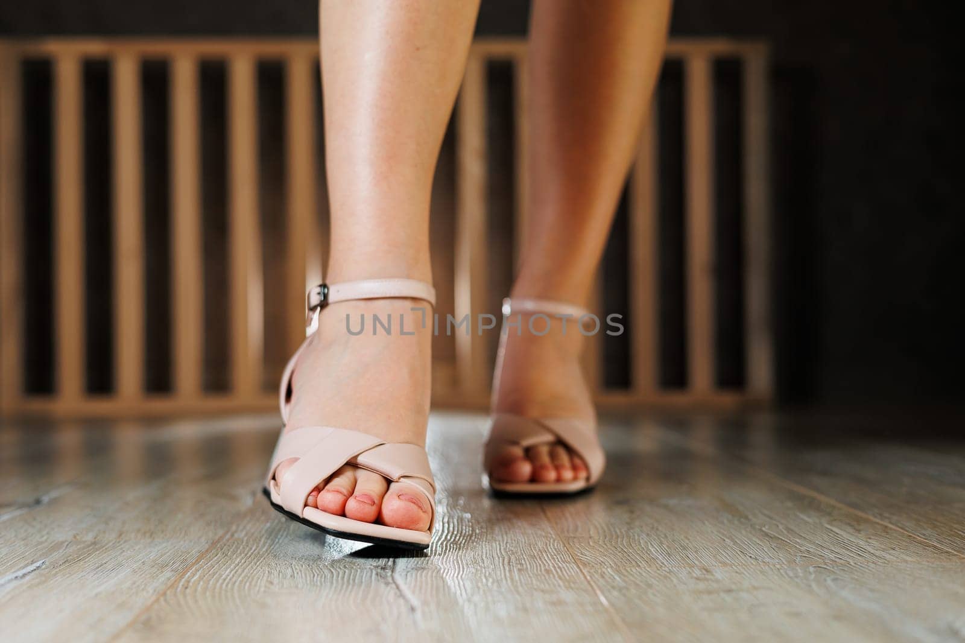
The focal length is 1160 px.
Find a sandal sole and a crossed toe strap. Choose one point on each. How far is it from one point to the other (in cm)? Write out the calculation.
Sandal sole: at (345, 534), depth ≈ 64.4 cm
Crossed toe strap: at (339, 454), depth ≈ 67.7 cm
Difference in the image plane ≈ 4.1 cm
Depth difference = 67.7 - 64.4 = 3.3 cm
Distance = √(difference in the image plane² + depth difference²) = √(4.1² + 3.3²) = 5.3 cm
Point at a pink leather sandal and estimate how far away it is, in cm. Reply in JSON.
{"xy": [347, 441], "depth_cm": 68.4}
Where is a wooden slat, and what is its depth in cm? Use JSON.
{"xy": [757, 227], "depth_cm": 202.5}
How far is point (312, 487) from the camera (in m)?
0.66
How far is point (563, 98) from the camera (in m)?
0.96
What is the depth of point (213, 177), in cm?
223.8
